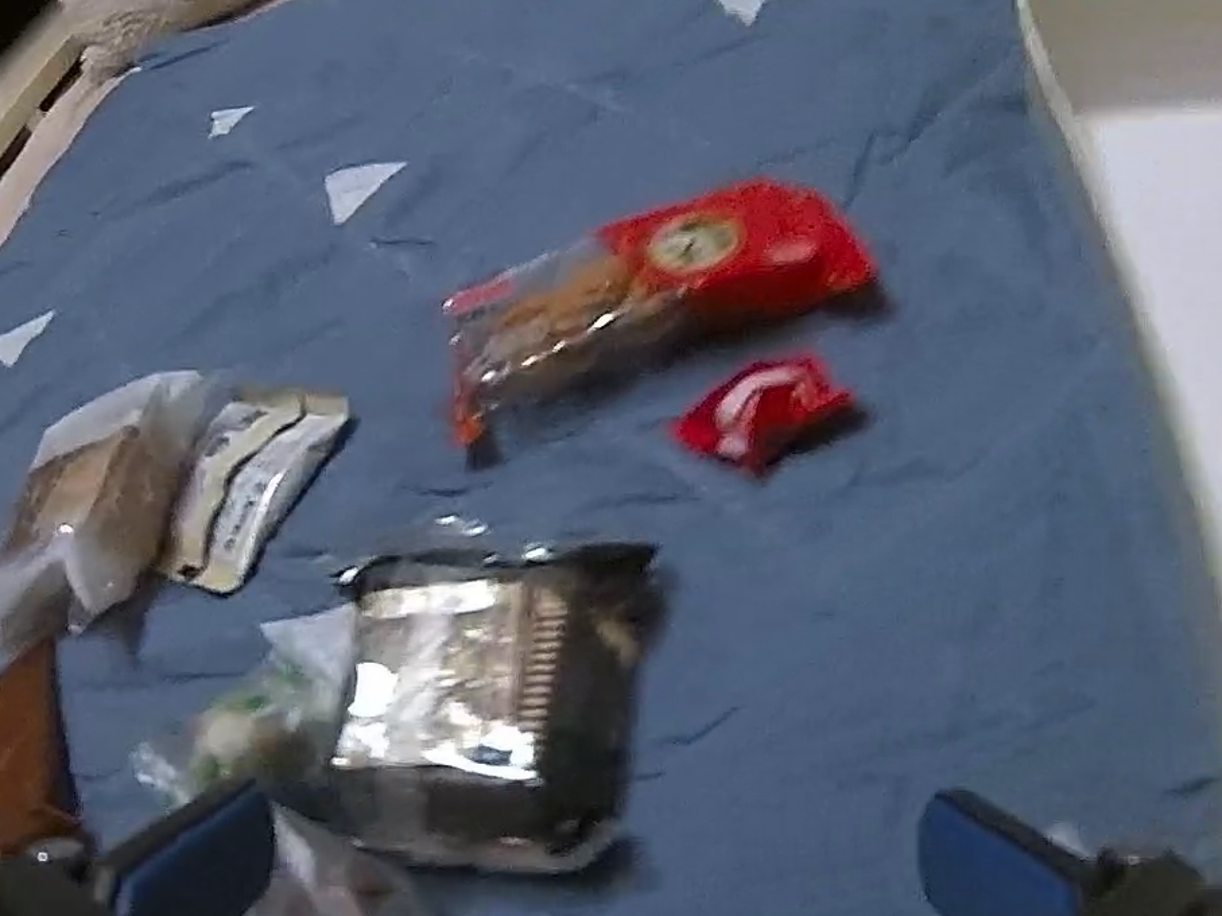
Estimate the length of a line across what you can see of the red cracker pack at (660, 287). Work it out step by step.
Physical size ≈ 12.9 cm
Edge pixels: (450, 369), (842, 217)
Size in the image = √((842 - 450)² + (369 - 217)²) = 420 px
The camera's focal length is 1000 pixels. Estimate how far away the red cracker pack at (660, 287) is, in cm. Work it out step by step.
Distance from the camera = focal length · physical size / size in the image = 1000 · 12.9 / 420 = 30.7 cm
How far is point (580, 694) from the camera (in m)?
0.221
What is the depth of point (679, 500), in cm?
27.0
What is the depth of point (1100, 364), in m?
0.245
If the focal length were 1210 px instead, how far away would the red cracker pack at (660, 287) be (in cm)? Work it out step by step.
Distance from the camera = focal length · physical size / size in the image = 1210 · 12.9 / 420 = 37.2 cm
